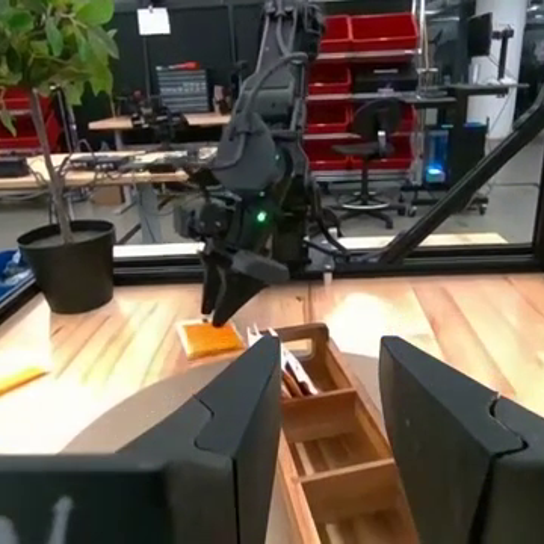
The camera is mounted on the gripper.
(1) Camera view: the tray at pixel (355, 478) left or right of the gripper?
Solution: right
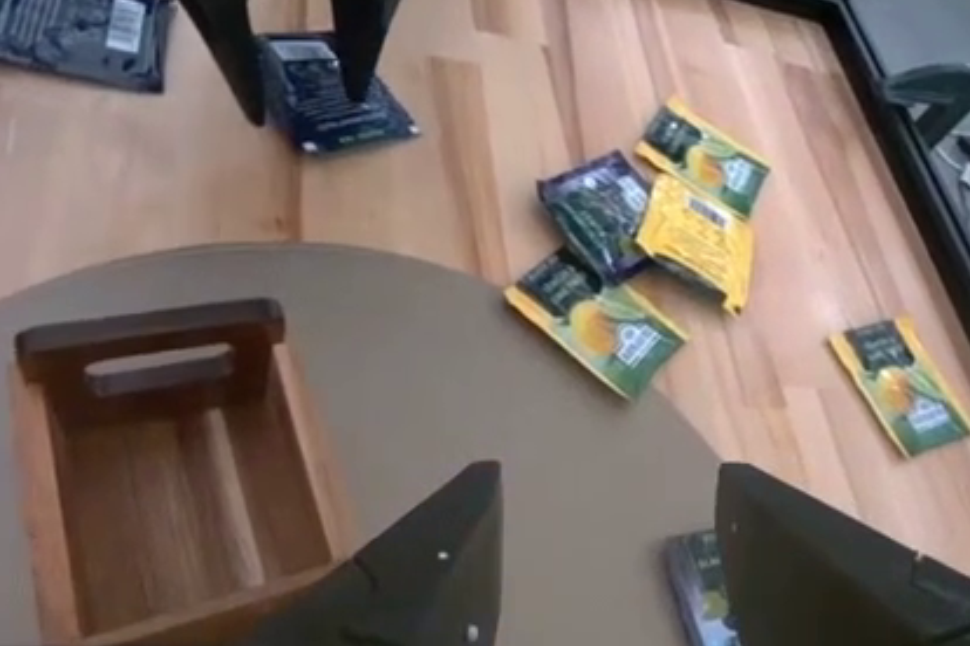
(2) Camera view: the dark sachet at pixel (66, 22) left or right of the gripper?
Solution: left
